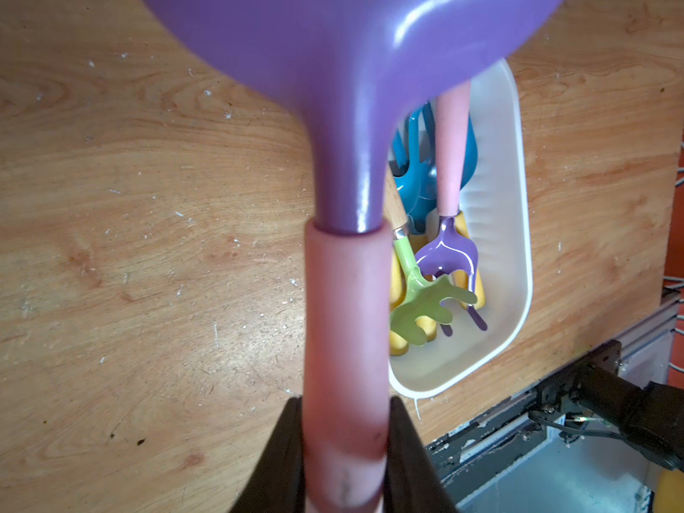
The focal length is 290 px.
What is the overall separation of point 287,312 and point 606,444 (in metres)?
0.694

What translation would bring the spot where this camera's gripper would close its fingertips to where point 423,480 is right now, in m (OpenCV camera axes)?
(0.018, -0.002, -0.033)

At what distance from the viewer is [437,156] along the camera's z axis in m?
0.236

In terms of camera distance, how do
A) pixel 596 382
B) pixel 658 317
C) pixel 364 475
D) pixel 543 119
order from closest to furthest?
pixel 364 475
pixel 543 119
pixel 596 382
pixel 658 317

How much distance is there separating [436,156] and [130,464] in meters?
0.333

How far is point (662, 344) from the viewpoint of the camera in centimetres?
57.0

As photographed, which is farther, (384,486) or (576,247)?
(576,247)

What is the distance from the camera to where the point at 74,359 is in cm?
19.7

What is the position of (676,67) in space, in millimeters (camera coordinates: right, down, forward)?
(487, -258, 410)

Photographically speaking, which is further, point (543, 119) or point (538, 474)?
point (538, 474)

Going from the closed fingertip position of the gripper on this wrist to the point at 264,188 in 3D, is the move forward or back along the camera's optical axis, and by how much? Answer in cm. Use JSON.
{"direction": "forward", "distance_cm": 12.6}

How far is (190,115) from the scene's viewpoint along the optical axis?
0.194 metres

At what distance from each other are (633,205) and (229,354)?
1.928ft

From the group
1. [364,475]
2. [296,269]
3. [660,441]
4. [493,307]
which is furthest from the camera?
[660,441]

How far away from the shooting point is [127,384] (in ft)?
0.698

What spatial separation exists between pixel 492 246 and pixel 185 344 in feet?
0.943

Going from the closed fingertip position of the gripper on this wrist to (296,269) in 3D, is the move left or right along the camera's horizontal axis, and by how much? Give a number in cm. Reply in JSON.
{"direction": "left", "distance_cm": 3.8}

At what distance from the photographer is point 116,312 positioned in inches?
7.91

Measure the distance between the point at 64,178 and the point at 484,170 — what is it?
31.7 cm

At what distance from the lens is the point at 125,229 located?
0.193 metres

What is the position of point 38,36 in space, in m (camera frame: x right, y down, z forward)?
(-0.172, -0.116, 0.158)

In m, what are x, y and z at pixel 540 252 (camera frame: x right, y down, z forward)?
(0.255, -0.006, 0.370)

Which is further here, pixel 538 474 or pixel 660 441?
pixel 538 474

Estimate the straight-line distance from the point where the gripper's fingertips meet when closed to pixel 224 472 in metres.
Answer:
0.231

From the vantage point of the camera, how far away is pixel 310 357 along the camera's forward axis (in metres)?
0.067

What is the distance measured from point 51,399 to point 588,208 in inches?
23.15

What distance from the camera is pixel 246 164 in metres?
0.214
